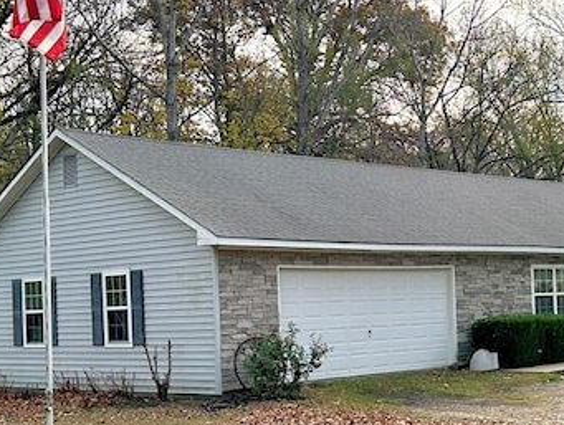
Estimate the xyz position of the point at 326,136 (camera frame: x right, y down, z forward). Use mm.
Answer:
(1439, -2444, 33062)

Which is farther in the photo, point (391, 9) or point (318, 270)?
point (391, 9)

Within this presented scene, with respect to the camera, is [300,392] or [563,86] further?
[563,86]

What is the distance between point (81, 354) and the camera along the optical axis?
1746cm

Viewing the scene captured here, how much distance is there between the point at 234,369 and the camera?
15228mm

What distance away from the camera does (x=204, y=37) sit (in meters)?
32.4

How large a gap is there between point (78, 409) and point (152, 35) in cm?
1731

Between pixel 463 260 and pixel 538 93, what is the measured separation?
17393mm

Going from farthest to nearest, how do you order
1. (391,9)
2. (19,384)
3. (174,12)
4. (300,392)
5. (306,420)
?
1. (391,9)
2. (174,12)
3. (19,384)
4. (300,392)
5. (306,420)

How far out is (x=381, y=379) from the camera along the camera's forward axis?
671 inches

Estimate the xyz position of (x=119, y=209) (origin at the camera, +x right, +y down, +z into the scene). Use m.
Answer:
(-2.57, -0.05, 16.72)

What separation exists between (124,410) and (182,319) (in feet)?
5.41

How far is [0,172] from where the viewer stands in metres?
28.5

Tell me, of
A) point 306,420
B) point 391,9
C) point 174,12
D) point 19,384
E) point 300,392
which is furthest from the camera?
point 391,9

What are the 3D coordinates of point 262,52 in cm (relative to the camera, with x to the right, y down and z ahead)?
(-62, -512, 3305)

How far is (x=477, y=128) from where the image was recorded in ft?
117

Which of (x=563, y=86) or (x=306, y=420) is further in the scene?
(x=563, y=86)

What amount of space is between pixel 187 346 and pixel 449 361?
5613mm

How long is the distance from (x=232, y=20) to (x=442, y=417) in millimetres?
21813

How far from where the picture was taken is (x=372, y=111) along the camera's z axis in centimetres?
3389

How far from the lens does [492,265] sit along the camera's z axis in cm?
1986

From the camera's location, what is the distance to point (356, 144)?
3441 cm

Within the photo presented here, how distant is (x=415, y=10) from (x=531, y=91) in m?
5.39
